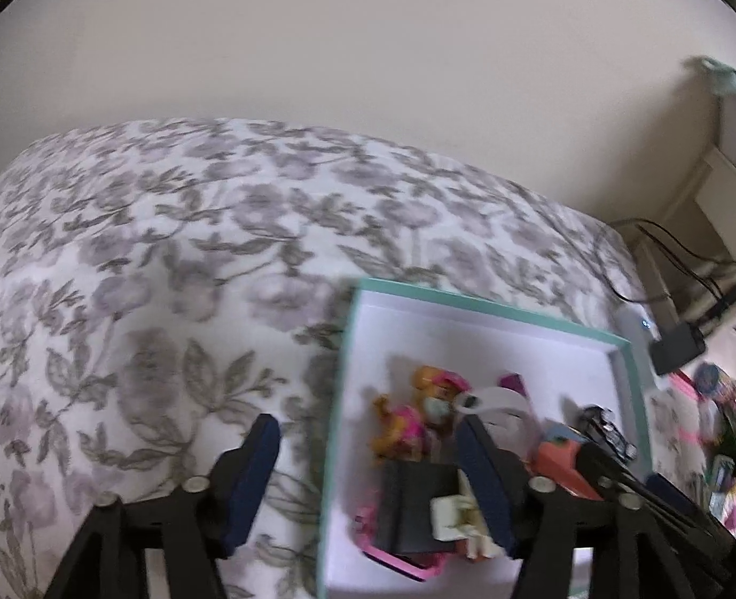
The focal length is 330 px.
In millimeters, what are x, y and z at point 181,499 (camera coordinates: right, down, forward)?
(-48, 50, 63)

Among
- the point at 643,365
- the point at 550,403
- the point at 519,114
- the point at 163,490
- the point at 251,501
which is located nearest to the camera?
the point at 251,501

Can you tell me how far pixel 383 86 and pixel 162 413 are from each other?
0.454 meters

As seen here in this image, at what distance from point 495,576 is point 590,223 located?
0.517 metres

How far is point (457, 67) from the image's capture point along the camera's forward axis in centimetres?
35.2

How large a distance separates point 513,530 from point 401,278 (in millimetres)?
234

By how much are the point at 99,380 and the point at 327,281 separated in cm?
20.5

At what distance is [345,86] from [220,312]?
1.164 feet

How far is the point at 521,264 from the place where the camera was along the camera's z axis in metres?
0.331

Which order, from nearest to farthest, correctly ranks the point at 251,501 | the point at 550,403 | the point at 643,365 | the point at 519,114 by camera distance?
the point at 251,501, the point at 550,403, the point at 643,365, the point at 519,114

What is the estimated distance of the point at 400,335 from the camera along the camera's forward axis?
251 mm

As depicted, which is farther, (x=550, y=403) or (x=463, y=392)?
(x=550, y=403)

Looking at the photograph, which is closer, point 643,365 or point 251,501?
point 251,501

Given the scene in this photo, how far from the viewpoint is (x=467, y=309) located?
25.9 centimetres

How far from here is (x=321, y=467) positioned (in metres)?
0.187

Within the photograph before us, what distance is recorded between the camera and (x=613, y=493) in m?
0.092

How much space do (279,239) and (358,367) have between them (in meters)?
0.139

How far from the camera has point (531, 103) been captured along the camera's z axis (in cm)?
36.9

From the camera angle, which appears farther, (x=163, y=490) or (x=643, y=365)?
(x=643, y=365)

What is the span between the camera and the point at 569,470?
6.61 inches

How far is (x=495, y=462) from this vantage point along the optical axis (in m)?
0.083

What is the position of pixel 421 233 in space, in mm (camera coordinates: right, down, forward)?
(54, -67, 326)

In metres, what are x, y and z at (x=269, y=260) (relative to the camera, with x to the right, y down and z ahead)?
(-0.084, -0.034, 0.273)
